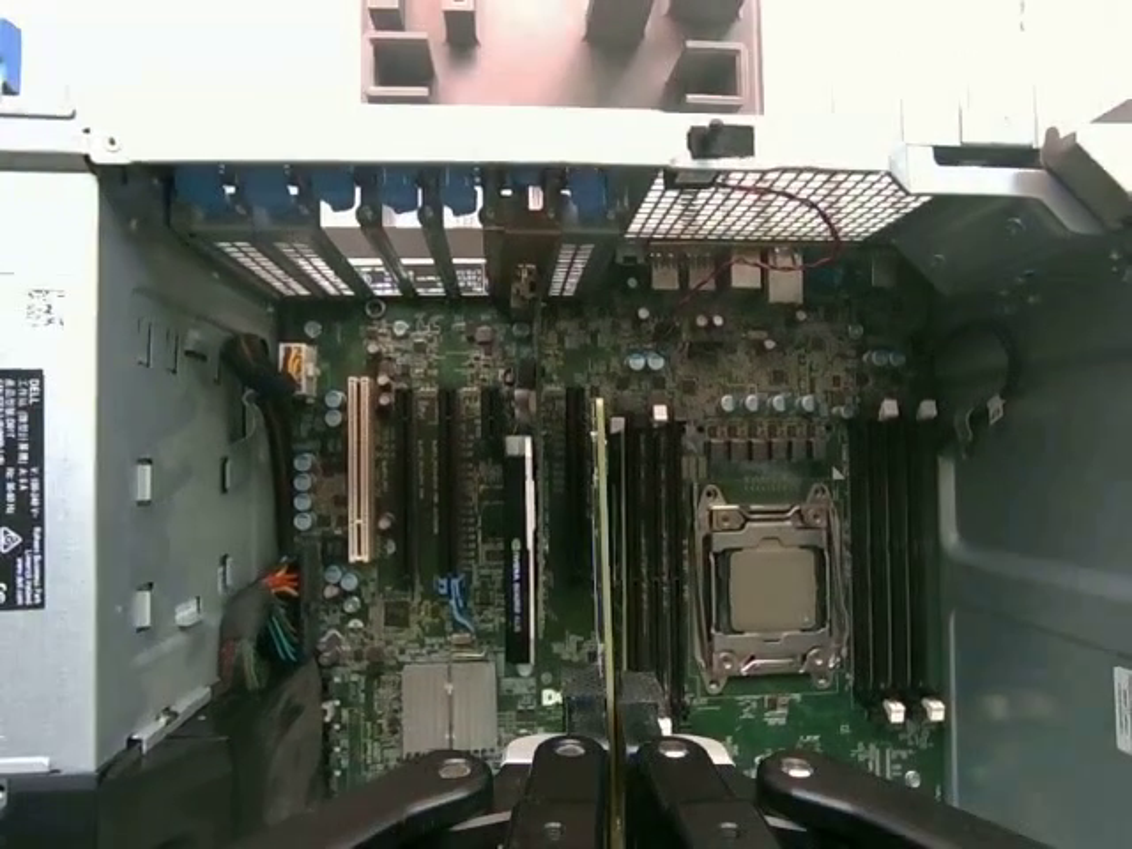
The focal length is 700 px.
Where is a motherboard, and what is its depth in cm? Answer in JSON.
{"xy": [745, 503], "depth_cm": 34.9}
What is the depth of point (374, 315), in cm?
33.8
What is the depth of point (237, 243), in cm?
24.2
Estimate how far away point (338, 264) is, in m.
0.275
